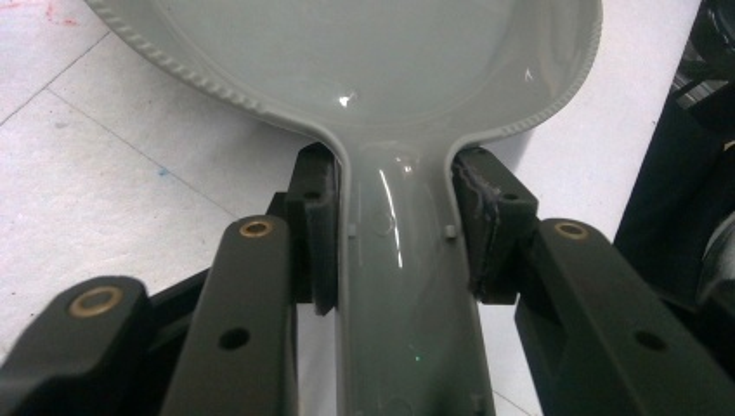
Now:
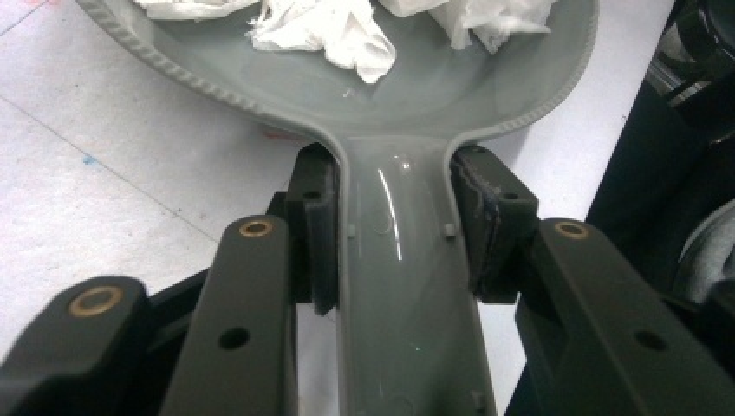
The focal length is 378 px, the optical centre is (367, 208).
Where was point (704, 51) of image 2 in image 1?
[713, 50]
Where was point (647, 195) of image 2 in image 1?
[667, 195]
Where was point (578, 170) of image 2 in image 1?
[612, 174]
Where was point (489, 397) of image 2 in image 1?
on the gripper
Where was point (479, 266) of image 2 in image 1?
on the gripper
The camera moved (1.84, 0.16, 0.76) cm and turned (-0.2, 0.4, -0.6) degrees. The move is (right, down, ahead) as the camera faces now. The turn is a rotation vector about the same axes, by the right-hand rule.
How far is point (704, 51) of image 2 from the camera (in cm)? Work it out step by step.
In image 1: (713, 50)
Lens distortion: small
Without the rotation = (713, 50) rotated by (0.2, -0.4, 0.6) degrees = (710, 53)
Disparity in x = 710 - 704 = 6 px, too small to triangulate
Depth by eye: about 62.6 cm
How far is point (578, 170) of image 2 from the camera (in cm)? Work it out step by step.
In image 1: (612, 174)
Lens distortion: small
Without the rotation = (612, 174) rotated by (0.2, -0.4, 0.6) degrees = (609, 175)
Disparity in x = 609 - 578 = 31 px
Pixels from centre = 609 - 367 = 242 px
Depth = (focal length * move right - pixels from centre * move ahead) / disparity = (378 * 1.84 - 242 * 0.76) / 31 = (695.52 - 183.92) / 31 = 511.6 / 31 = 16.5 cm
